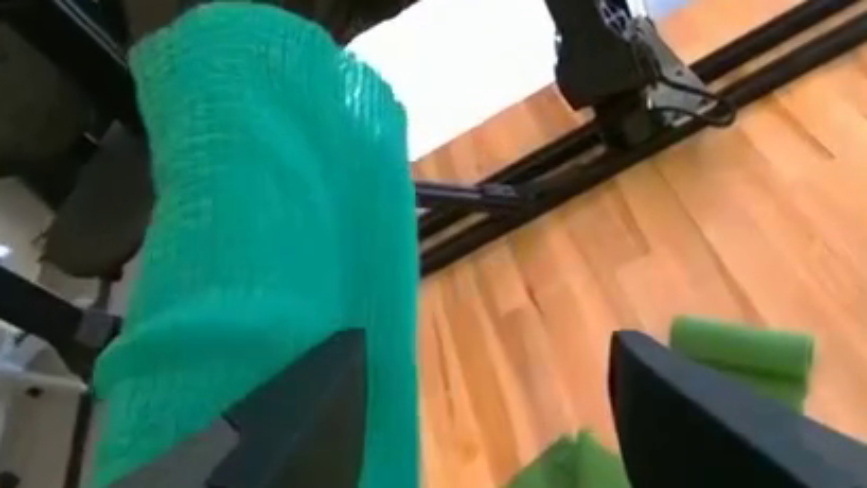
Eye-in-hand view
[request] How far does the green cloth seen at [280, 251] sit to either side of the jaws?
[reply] left 32mm
